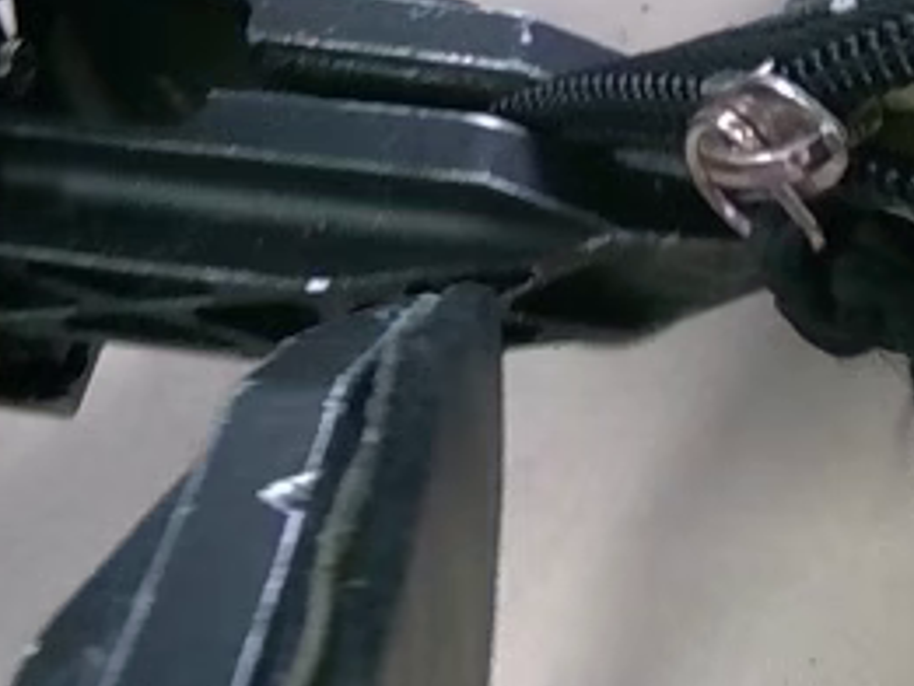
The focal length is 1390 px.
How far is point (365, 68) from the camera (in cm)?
12.3
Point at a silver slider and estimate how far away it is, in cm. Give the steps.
Position in the image: (758, 145)
Opposite edges: (688, 127), (842, 174)
Size in the image = sqrt((842 - 688)^2 + (174 - 127)^2) = 161 px
True size: about 1.1 cm
Depth = focal length * true size / size in the image = 1390 * 1.1 / 161 = 9.5 cm
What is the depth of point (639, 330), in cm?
12.2
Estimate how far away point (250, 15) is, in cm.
12.7
